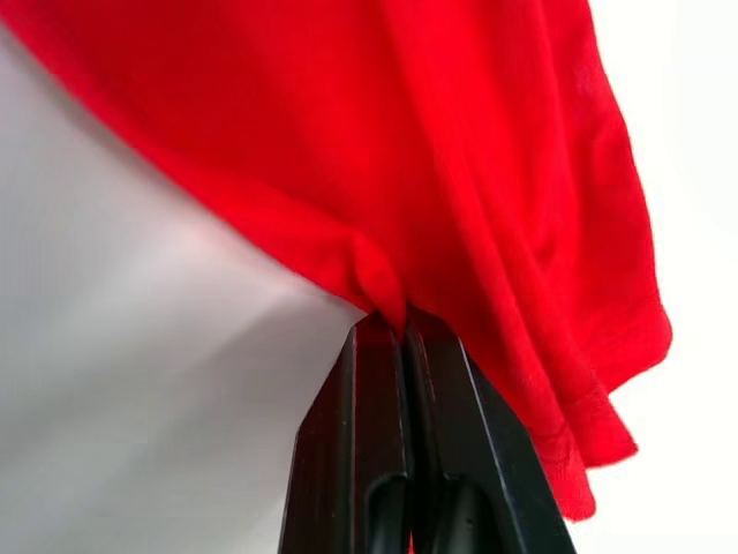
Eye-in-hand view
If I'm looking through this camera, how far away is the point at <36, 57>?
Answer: 0.069 m.
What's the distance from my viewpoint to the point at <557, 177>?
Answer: 0.114 m.
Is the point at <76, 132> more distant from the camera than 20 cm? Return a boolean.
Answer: False
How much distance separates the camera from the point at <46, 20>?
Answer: 0.070 m.
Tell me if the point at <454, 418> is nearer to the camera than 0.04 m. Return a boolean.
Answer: False
